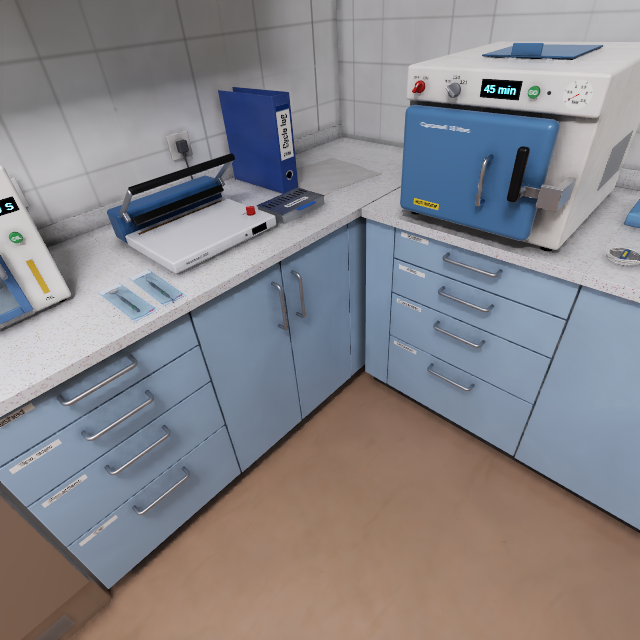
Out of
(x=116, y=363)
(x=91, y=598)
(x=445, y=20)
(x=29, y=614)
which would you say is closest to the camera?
(x=116, y=363)

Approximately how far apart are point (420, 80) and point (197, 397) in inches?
40.38

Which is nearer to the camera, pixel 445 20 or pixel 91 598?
pixel 91 598

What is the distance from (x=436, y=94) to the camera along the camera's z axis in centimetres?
102.6

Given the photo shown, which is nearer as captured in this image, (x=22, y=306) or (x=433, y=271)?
(x=22, y=306)

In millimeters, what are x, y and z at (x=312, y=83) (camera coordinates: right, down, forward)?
(-33, -1028, 1790)

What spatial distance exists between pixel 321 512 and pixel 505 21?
1.77m

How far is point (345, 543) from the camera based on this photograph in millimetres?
1372

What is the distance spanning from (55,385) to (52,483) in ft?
0.89

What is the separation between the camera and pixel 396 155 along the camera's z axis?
1.76 metres

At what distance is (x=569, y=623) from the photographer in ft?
3.82

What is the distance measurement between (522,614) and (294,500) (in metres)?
0.77

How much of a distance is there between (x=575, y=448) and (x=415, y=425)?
602 millimetres

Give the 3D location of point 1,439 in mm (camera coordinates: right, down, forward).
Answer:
(-631, 237, 816)

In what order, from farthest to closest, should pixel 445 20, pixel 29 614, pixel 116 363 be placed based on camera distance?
1. pixel 445 20
2. pixel 29 614
3. pixel 116 363

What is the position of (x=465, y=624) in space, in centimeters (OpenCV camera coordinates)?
(41.6, 87.1, 117.8)

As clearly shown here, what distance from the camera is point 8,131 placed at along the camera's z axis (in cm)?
110.5

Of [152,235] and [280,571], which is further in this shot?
[280,571]

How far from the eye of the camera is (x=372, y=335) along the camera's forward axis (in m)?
1.68

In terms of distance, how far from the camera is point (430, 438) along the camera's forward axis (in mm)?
1670

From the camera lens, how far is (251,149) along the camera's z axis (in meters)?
1.48

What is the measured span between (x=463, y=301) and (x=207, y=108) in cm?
112.4

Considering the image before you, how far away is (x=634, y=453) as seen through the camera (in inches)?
44.72
